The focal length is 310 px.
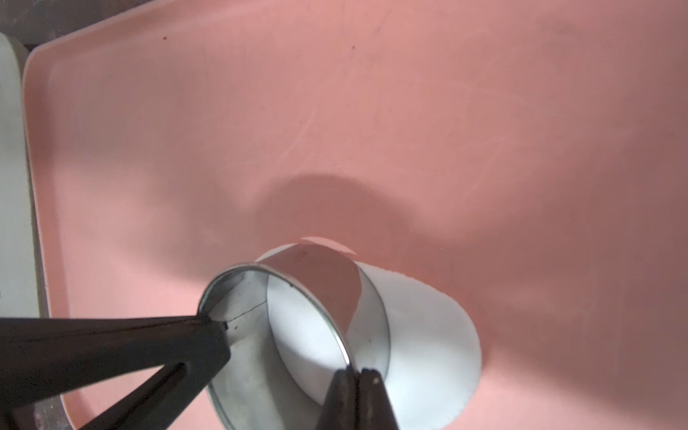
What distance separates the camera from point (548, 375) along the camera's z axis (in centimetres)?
9.8

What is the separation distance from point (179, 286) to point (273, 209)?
8.6 cm

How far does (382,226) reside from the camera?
0.390 ft

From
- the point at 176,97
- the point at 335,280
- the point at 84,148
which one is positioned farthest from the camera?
the point at 84,148

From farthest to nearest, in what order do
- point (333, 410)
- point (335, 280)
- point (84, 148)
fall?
point (84, 148) → point (335, 280) → point (333, 410)

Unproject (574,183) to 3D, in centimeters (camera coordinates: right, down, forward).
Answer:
(6.7, -0.9, 8.8)

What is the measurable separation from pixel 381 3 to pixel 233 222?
0.112 meters

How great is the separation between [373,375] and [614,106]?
9.6cm

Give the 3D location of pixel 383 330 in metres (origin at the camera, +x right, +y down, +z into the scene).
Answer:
(0.015, 0.040, 0.117)

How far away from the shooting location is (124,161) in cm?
19.5

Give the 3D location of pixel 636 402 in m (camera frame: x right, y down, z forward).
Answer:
(0.085, 0.050, 0.088)

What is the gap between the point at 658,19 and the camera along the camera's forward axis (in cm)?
7.5

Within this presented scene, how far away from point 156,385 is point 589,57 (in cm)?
17.0

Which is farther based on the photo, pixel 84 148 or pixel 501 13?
pixel 84 148

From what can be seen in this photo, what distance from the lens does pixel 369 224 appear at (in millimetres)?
121

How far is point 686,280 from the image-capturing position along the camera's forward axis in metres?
0.079

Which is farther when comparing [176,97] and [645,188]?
[176,97]

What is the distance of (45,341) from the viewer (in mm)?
94

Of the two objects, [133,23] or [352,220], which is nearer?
[352,220]

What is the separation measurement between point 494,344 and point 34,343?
0.140 m

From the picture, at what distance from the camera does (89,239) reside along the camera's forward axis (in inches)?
8.97

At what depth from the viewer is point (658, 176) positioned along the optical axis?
0.260 ft

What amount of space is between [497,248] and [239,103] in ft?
0.404
